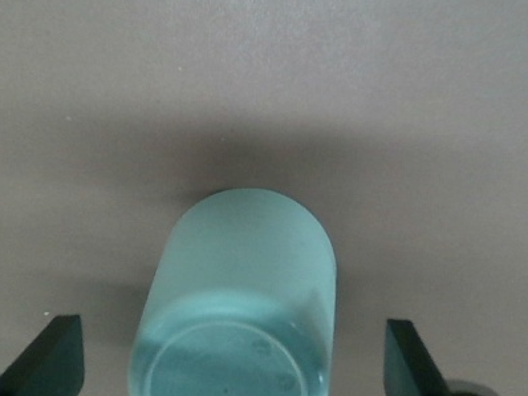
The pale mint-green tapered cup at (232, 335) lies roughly 3.1cm from the fingertips.
